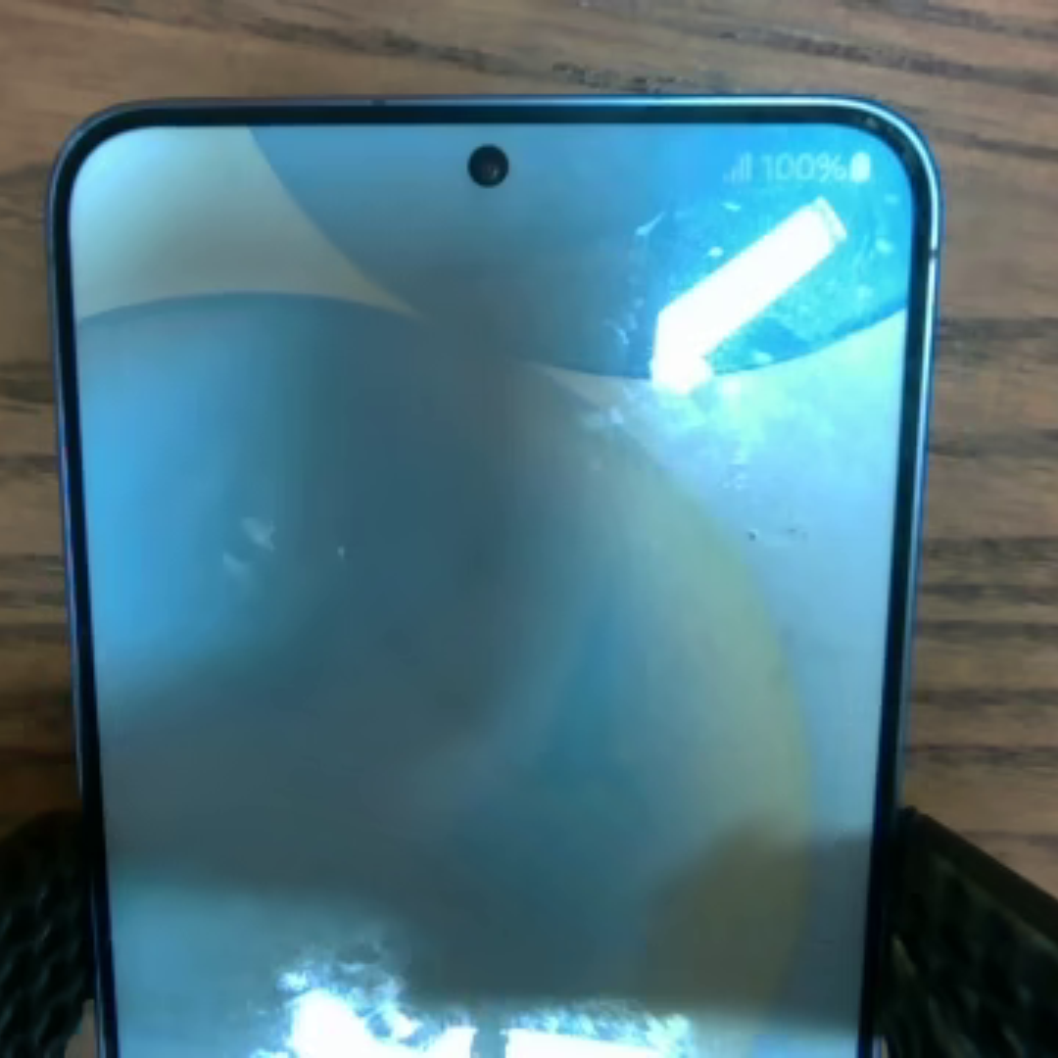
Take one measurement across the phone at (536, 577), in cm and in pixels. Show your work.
Real size ~ 7.5 cm
Endpoints: (72, 577), (912, 577)
Apparent size = 912 - 72 = 840 px
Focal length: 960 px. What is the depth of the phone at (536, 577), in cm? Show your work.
Distance = focal length * real size / apparent size = 960 * 7.5 / 840 = 8.6 cm
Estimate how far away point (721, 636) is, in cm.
8.5
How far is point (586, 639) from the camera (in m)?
0.086
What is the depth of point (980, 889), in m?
0.076
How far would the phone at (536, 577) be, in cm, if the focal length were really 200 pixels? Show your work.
Distance = focal length * real size / apparent size = 200 * 7.5 / 840 = 1.8 cm
